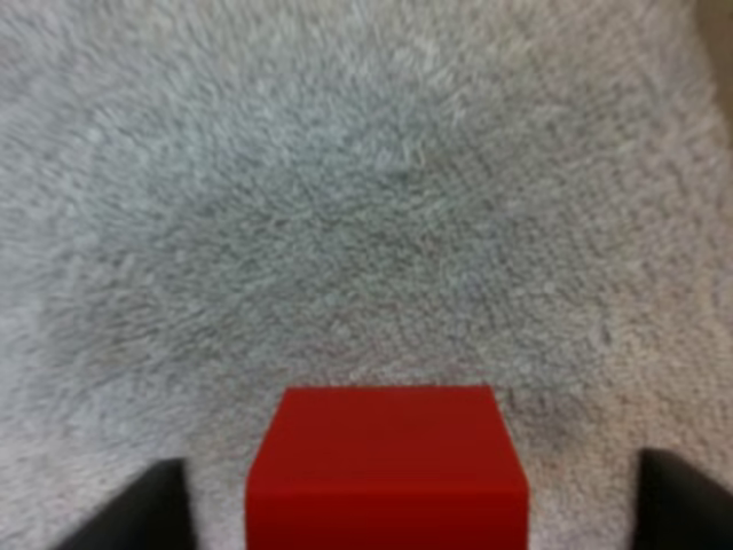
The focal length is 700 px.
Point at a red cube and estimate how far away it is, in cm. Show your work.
Location: (375, 469)
Endpoints: (252, 468), (521, 468)
Span in pixels = 521 − 252 = 269 px
True span ≈ 3.7 cm
Distance = focal length × true span / span in pixels = 700 × 3.7 / 269 = 9.6 cm
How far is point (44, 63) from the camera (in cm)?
11.9
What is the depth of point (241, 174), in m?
0.124
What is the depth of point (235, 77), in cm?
12.0
